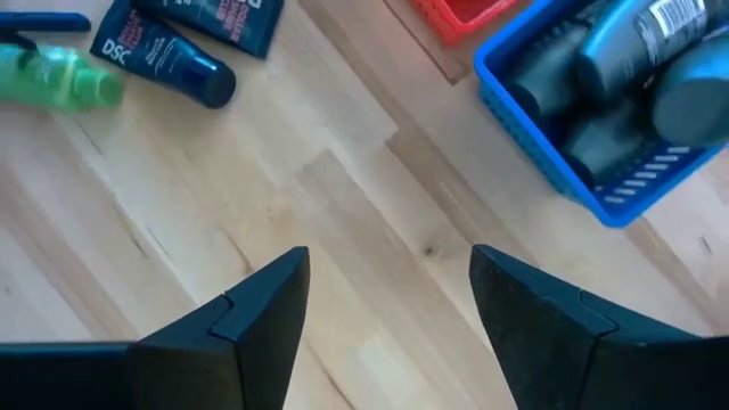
(1) which way does the red basket located at (457, 23) need to move to get to the blue basket located at (621, 199)? left or right? Return JSON.
Solution: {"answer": "right"}
(2) Which direction, right or left, gets the green bottle over to the red basket located at (457, 23)? Return JSON.
Solution: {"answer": "right"}
(3) What lateral direction in this image must the dark blue tube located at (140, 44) travel to become aligned with the gripper? Return JSON.
Solution: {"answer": "right"}
(4) To get to the blue basket located at (621, 199), does the dark blue tube need to travel up or down in the frame? Return JSON.
Solution: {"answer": "down"}
(5) in the photo, does the blue basket located at (621, 199) have to go down or up to get to the red basket located at (457, 23)? Return JSON.
Solution: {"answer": "up"}
